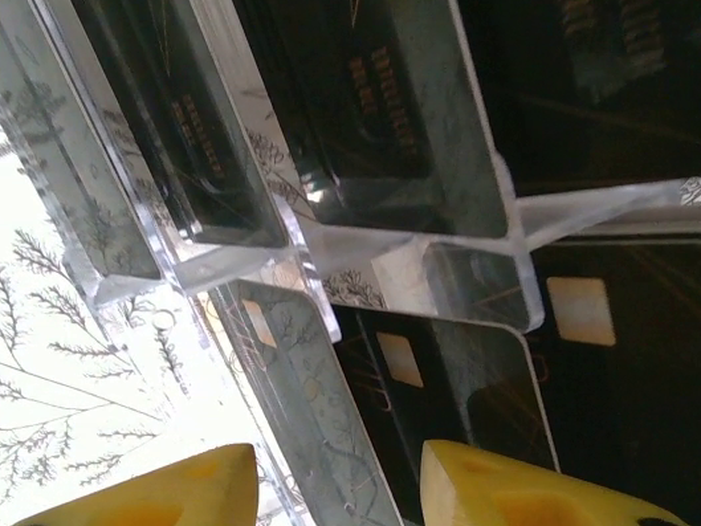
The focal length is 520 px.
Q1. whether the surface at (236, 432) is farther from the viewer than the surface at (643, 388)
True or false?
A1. true

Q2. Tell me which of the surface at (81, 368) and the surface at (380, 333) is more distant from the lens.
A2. surface at (81, 368)

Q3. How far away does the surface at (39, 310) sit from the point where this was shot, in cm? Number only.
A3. 14.5

